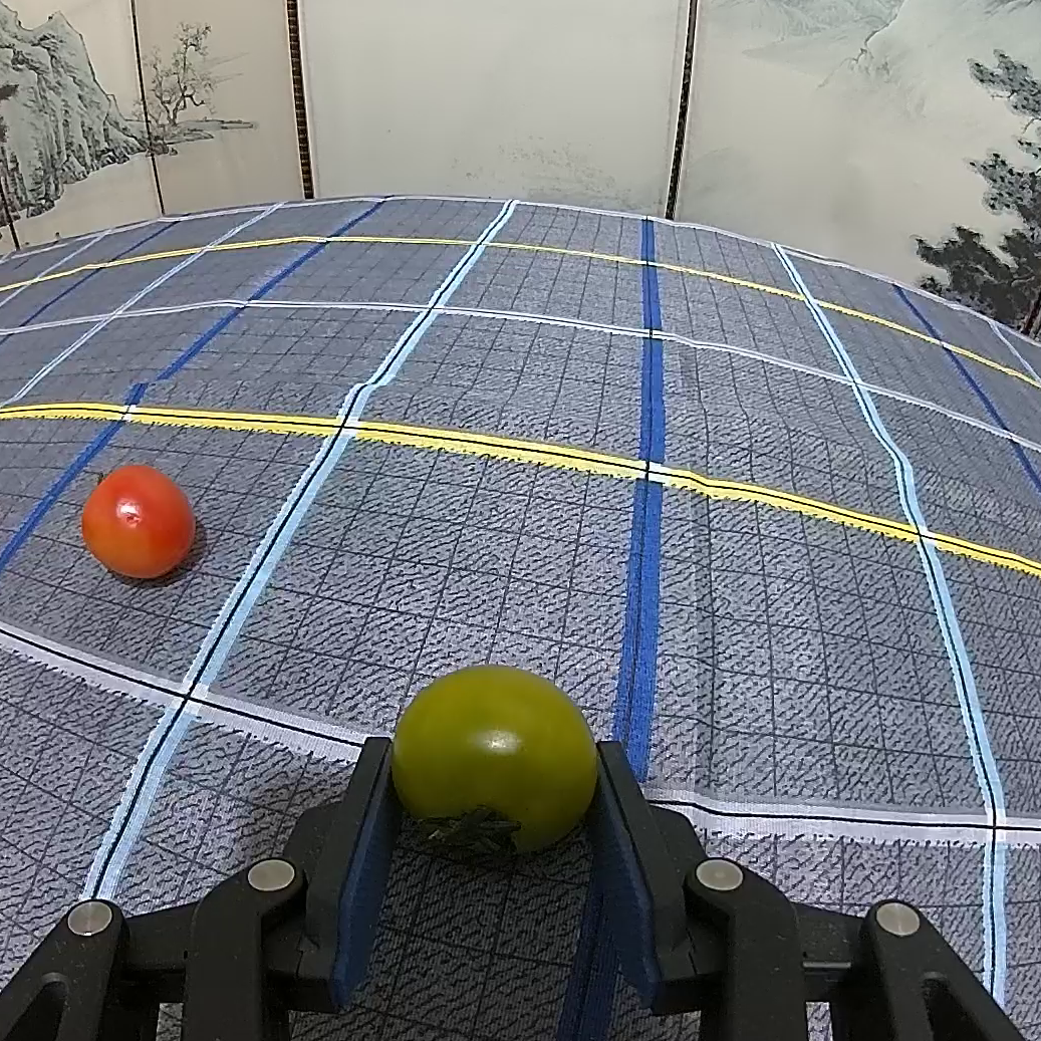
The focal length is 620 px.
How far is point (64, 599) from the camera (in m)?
0.157
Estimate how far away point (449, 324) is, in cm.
25.9
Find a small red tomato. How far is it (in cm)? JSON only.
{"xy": [139, 524], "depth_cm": 14.6}
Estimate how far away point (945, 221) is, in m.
0.471
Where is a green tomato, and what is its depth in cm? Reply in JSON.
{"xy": [495, 760], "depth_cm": 9.7}
